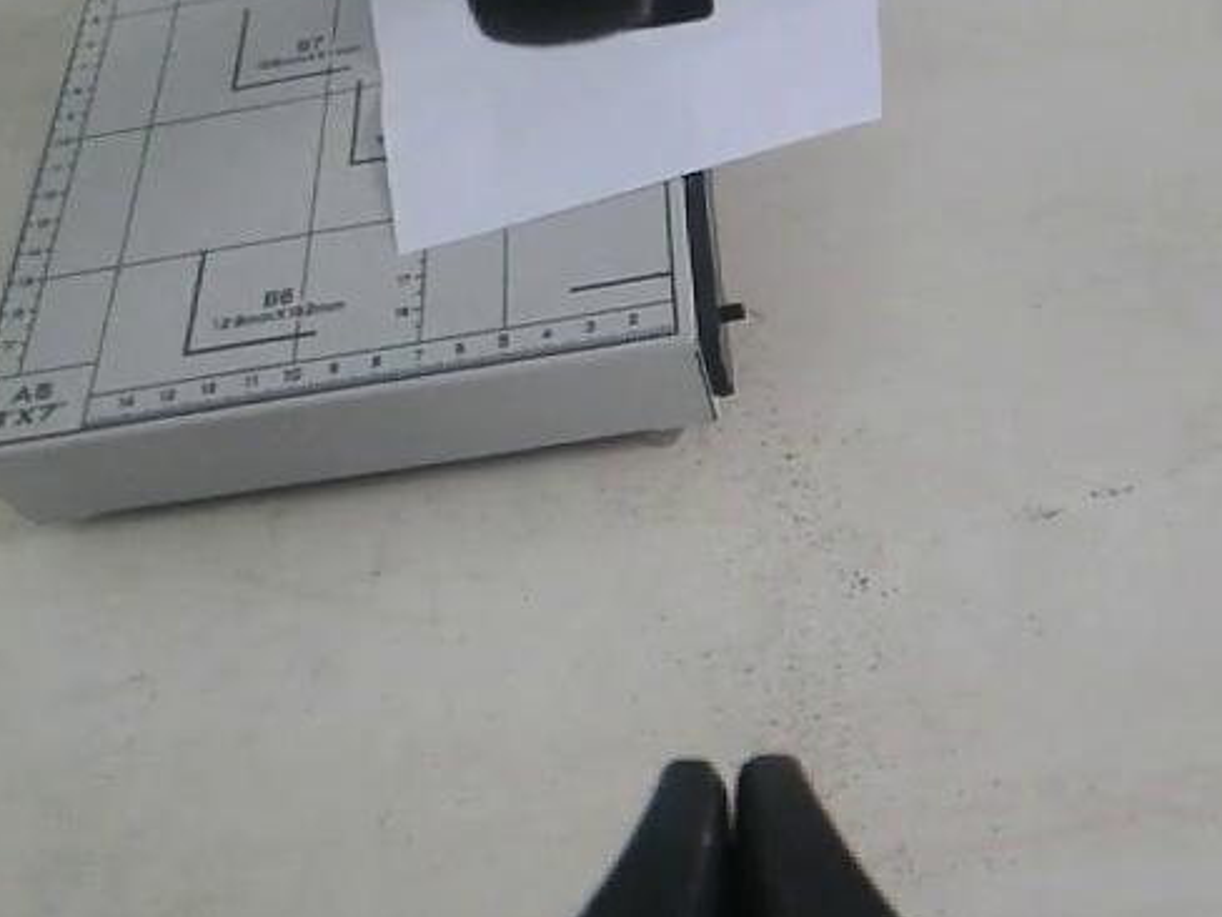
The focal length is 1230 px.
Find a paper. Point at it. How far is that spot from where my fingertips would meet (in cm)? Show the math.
Where the fingertips would meet: pixel (731, 845), depth ~ 12.0 cm
Paper: pixel (504, 136), depth ~ 31.5 cm
Ahead = object depth - fingertip depth = 31.5 - 12.0 = 19.5 cm
Right of the fingertips ~ -5.9 cm
Down from the fingertips ~ -12.9 cm
Straight-line distance = sqrt(ahead**2 + right**2 + down**2) = sqrt(19.5**2 + (-5.9)**2 + (-12.9)**2) = 24.1 cm
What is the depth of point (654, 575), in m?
0.289
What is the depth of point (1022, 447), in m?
0.290
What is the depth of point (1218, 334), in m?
0.296
